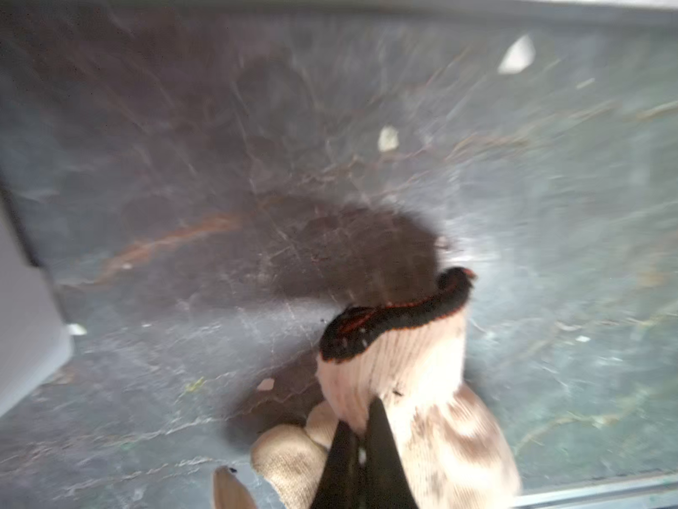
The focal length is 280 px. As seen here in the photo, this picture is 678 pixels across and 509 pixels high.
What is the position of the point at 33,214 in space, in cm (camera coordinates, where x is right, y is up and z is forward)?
(-10.5, 1.3, 10.7)

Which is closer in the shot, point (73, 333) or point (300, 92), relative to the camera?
point (300, 92)

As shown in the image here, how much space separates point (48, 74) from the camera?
9.1cm

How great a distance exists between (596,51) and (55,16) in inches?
6.54

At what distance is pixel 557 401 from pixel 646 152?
12.5 cm

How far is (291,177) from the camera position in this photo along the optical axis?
0.341 ft

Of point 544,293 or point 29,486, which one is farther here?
point 29,486

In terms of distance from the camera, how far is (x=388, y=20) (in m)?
0.086

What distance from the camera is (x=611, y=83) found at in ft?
0.305

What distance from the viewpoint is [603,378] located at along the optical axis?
146 millimetres

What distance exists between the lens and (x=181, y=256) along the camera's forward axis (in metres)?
0.115

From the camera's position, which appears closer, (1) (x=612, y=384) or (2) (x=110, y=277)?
(2) (x=110, y=277)

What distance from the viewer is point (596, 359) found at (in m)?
0.141

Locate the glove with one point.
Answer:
(420, 365)

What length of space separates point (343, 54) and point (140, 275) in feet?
0.348

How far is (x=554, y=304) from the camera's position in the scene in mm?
127

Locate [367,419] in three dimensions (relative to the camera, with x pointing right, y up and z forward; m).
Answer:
(0.009, -0.045, 0.084)

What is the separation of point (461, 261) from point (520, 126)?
0.052m
